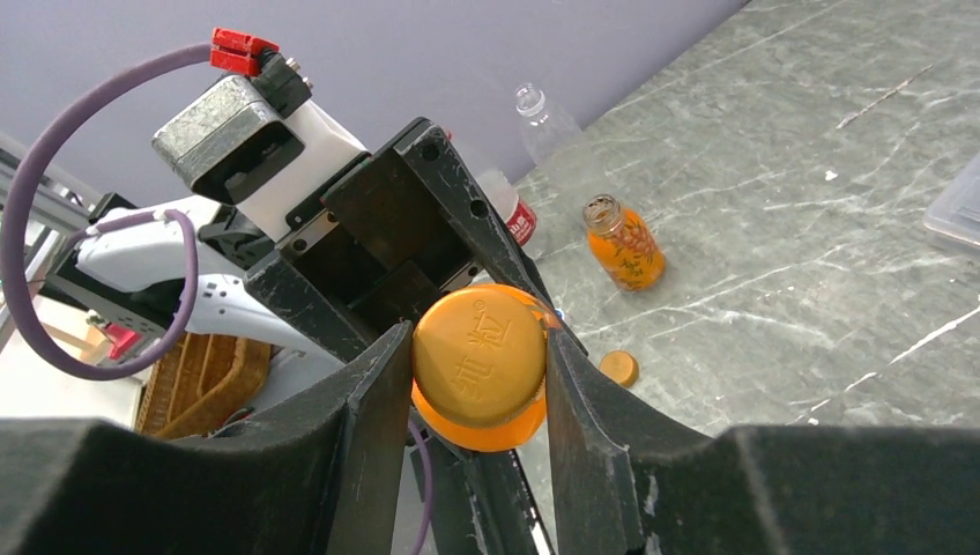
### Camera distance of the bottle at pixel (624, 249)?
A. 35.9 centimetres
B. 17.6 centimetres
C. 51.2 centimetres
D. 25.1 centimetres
C.

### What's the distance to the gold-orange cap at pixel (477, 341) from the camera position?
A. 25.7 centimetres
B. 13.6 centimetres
B.

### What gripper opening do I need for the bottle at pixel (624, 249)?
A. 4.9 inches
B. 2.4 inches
B.

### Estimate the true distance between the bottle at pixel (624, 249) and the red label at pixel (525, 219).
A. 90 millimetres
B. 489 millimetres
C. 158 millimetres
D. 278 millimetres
C.

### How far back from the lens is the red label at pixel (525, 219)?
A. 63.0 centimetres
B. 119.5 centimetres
A.

